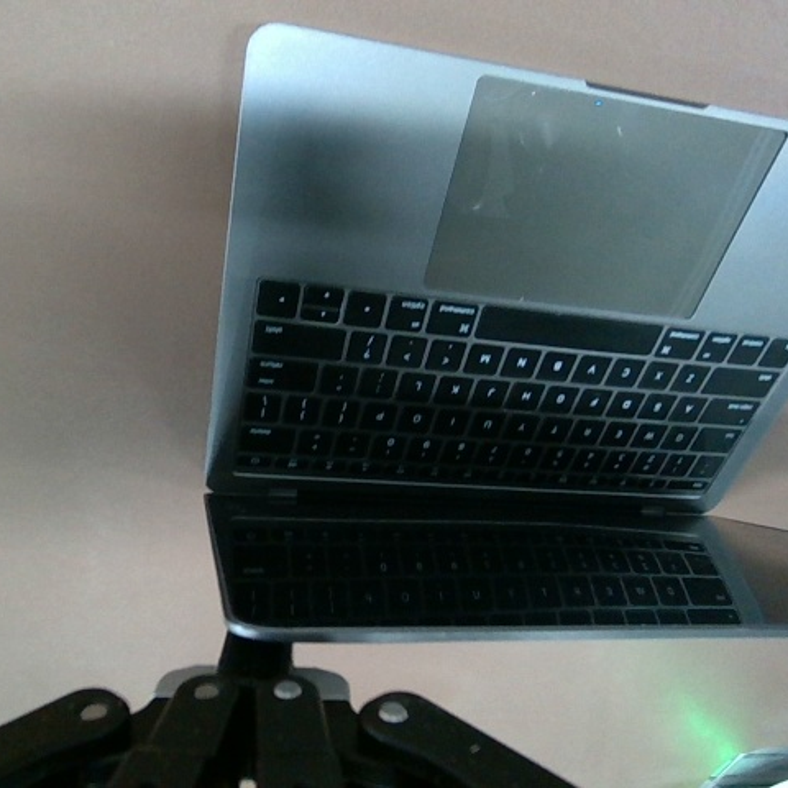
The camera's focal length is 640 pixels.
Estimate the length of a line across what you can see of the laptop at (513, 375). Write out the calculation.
Real size ≈ 22.1 cm
Opposite edges: (513, 69), (513, 636)
Size in the image = 636 - 69 = 567 px
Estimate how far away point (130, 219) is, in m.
0.250
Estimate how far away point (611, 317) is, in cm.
29.3
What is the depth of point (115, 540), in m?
0.342
